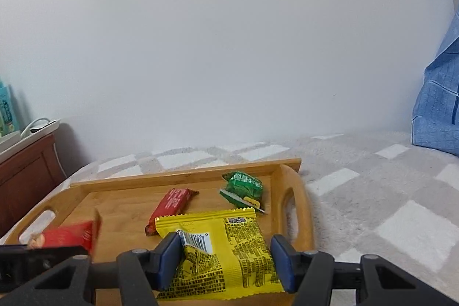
[INFO] the green packet at (242, 185) overall length: 5.0 cm.
[INFO] lens-to-green packet at (242, 185) distance: 29.7 cm.
[INFO] foreground pick, the pale grey-patterned cloth vs the yellow snack packet at (228, 261): The yellow snack packet.
